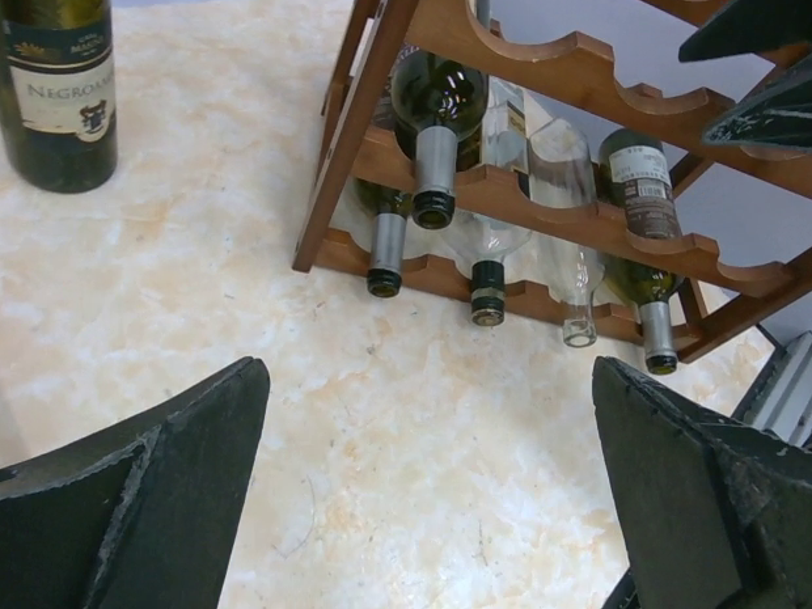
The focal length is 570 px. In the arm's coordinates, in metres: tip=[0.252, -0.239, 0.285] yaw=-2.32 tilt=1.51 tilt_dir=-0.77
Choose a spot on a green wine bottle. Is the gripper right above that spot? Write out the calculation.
Green wine bottle: pixel (385, 202)
Where the gripper would land: (276, 571)
Gap right in the image: about 0.040 m
Gap up in the image: about 0.286 m
Image right, in the arm's axes = (cos(yaw), sin(yaw)) = (cos(-2.32), sin(-2.32)) = (-0.681, -0.732)
Image up, in the arm's axes = (-sin(yaw), cos(yaw)) = (0.732, -0.681)
Move = gap right * image right + gap up * image up = 0.040 * (-0.681, -0.732) + 0.286 * (0.732, -0.681) = (0.182, -0.224) m
Target = tip + move = (0.252, -0.239) + (0.182, -0.224) = (0.434, -0.463) m
Length of the move = sqrt(0.182^2 + (-0.224)^2) = 0.289 m
Lined up (within 0.02 m)? 0.289 >= 0.02, so no
